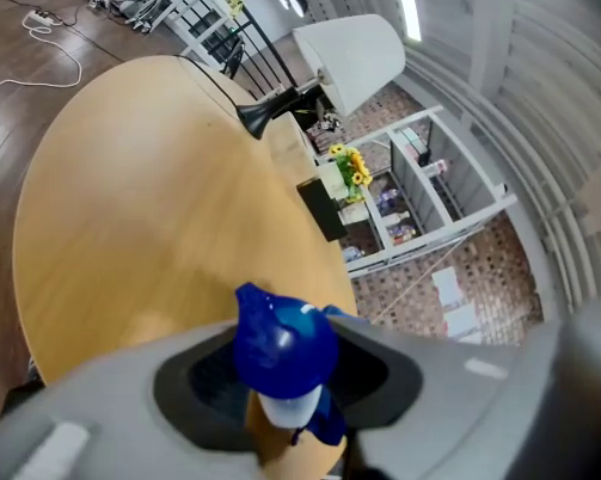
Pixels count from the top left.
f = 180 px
Depth to the point at <283, 334>, please. Report lengths in cm. A rough figure will do.

7

How far back from the lens is the point at <351, 116> in cm? A rough figure will do.

217

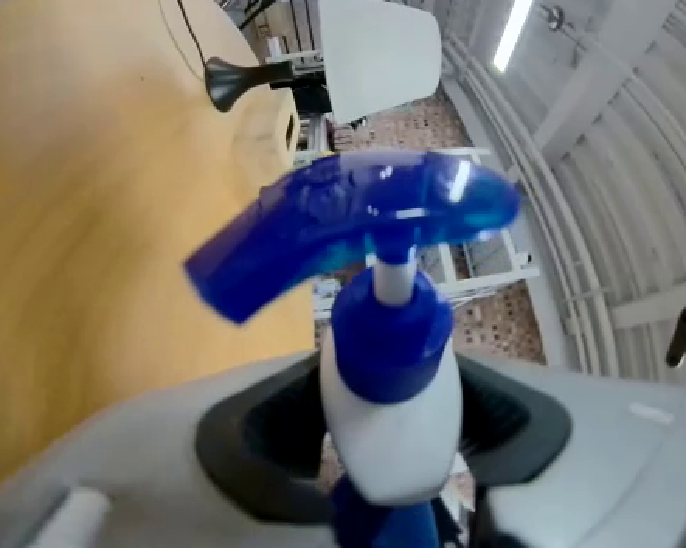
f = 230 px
Depth to the point at <489, 152>, please. Report lengths in cm. A rough figure will do.

133

How far back from the lens is the point at <509, 156> in cm? A rough figure will do.

183

